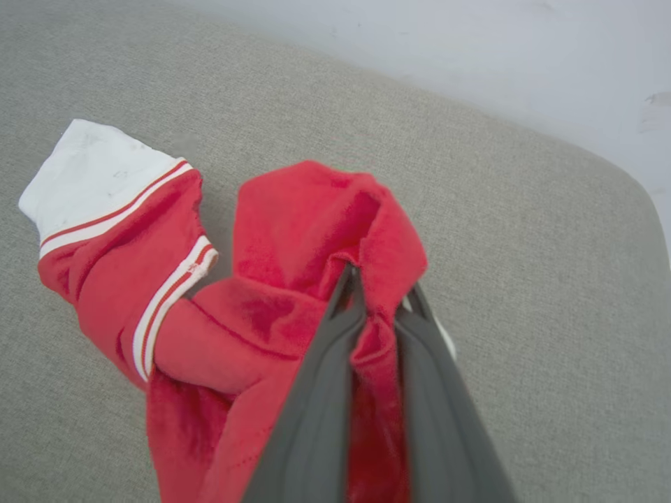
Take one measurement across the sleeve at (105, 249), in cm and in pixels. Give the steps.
Real size ≈ 12.0 cm
Edges: (74, 307), (160, 152)
Size in pixels = √((160 - 74)² + (307 - 152)²) = 177 px
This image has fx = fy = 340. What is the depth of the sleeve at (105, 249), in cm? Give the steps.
Distance from the camera = focal length × real size / size in pixels = 340 × 12.0 / 177 = 23.1 cm
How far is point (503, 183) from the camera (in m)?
0.338
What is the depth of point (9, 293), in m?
0.218
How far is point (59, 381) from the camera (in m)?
0.204
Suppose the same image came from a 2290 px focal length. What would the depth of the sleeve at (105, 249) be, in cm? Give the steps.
Distance from the camera = focal length × real size / size in pixels = 2290 × 12.0 / 177 = 155.3 cm
